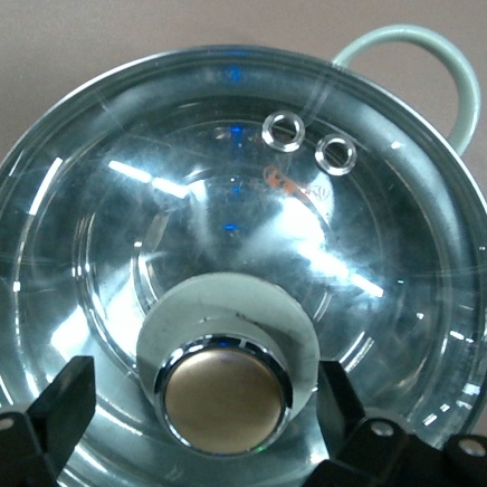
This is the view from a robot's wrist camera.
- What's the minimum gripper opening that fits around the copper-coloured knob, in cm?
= 3.7
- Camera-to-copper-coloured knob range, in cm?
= 13.3
